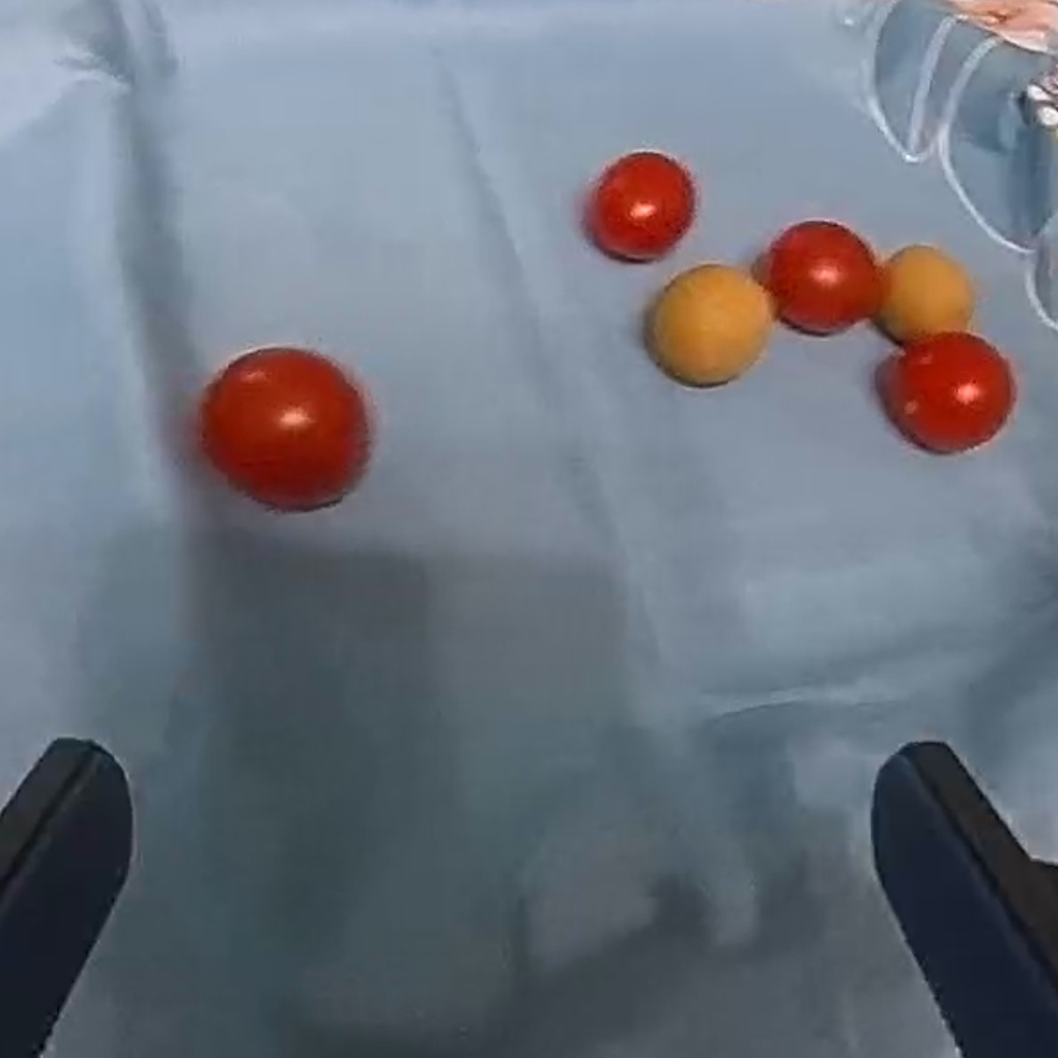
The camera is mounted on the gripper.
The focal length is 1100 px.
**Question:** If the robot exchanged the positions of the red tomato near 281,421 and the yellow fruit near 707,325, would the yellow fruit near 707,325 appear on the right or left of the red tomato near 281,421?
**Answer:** left

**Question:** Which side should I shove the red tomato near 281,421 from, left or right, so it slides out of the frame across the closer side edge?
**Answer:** right

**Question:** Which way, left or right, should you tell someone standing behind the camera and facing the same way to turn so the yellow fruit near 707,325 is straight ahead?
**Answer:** right

